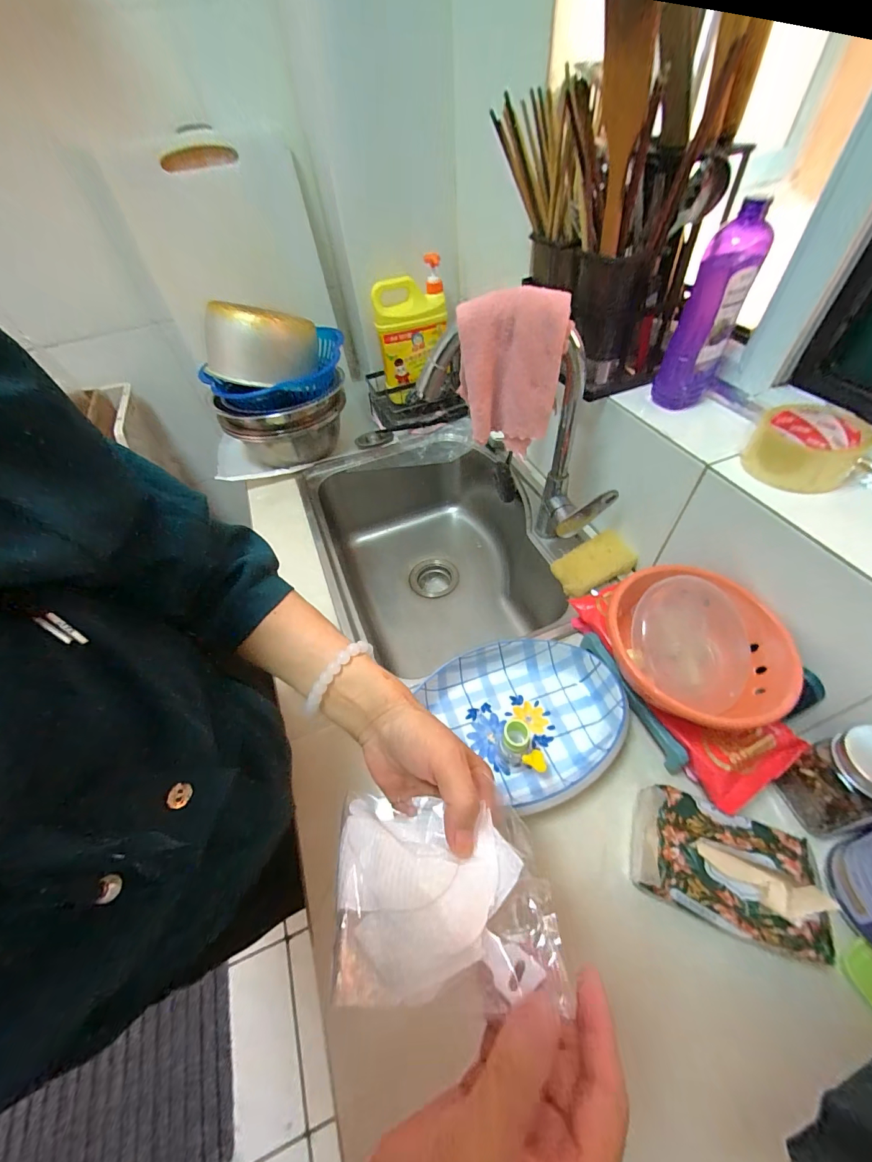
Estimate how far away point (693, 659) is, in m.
0.388
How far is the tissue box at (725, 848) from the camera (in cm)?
36.0
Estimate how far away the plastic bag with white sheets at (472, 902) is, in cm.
22.6
